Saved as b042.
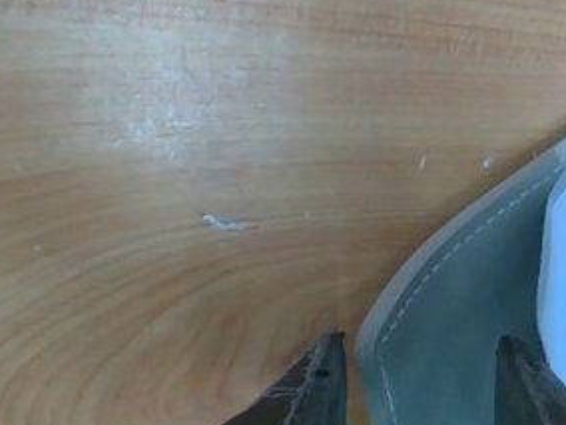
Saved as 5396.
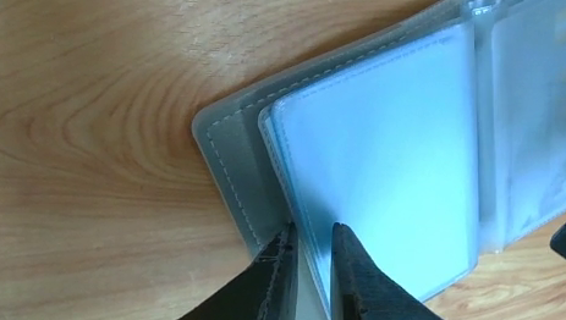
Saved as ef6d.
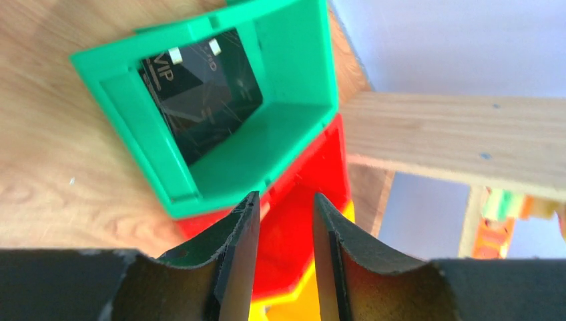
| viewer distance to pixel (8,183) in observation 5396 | 115 mm |
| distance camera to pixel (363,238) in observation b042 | 151 mm |
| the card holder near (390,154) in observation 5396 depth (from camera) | 143 mm |
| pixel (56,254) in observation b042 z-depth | 130 mm |
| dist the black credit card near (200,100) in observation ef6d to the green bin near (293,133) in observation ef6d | 85 mm |
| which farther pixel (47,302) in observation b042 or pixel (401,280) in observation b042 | pixel (401,280) in observation b042 |
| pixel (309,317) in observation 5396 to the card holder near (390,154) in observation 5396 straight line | 62 mm |
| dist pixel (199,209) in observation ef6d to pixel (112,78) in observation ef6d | 100 mm |
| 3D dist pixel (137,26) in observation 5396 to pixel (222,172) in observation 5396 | 40 mm |
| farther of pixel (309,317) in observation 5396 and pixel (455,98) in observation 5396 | pixel (309,317) in observation 5396 |
